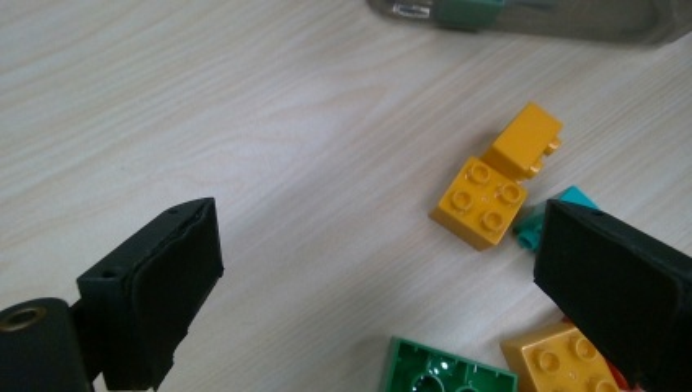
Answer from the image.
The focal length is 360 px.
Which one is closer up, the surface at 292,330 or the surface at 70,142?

That's the surface at 292,330.

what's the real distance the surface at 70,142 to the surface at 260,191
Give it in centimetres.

Approximately 10.9 centimeters.

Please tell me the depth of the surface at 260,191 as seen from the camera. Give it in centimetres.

I'd estimate 18.3 centimeters.

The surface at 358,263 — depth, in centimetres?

Approximately 17.2 centimeters.

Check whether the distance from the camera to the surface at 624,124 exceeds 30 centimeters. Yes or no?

No

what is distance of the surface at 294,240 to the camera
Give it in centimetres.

The depth is 17.6 centimeters.

